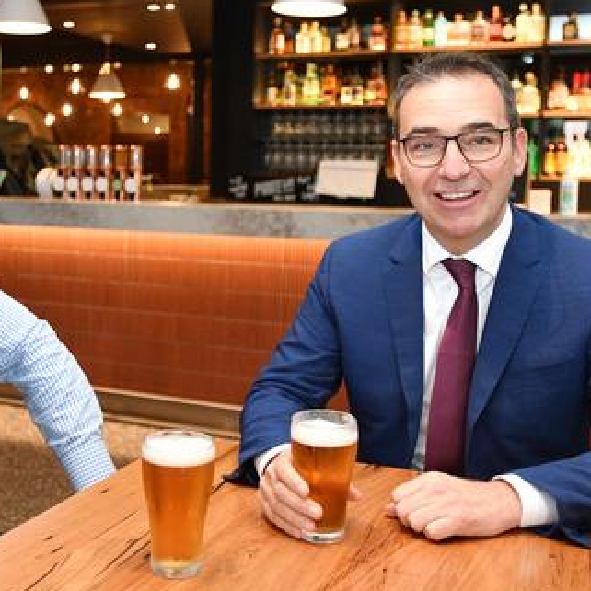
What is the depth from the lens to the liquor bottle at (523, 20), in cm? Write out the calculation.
Edges: (523, 2), (522, 42)
True size parallel to the image plane ≈ 24.8 cm
Apparent size = √((523 - 522)² + (42 - 2)²) = 40 px
Focal length ≈ 1010 px
Distance = focal length · true size / apparent size = 1010 · 24.8 / 40 = 626.2 cm
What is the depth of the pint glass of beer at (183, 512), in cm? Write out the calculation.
Edges: (178, 429), (178, 577)
True size parallel to the image plane ≈ 16.5 cm
Apparent size = 577 - 429 = 148 px
Distance = focal length · true size / apparent size = 1010 · 16.5 / 148 = 112.6 cm
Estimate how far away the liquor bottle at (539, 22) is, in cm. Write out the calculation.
Edges: (539, 3), (537, 42)
True size parallel to the image plane ≈ 24.8 cm
Apparent size = √((539 - 537)² + (42 - 3)²) = 39 px
Distance = focal length · true size / apparent size = 1010 · 24.8 / 39 = 642.3 cm
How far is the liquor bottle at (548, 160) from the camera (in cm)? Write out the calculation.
Edges: (551, 140), (547, 175)
True size parallel to the image plane ≈ 22.4 cm
Apparent size = √((551 - 547)² + (175 - 140)²) = 35 px
Distance = focal length · true size / apparent size = 1010 · 22.4 / 35 = 646.4 cm
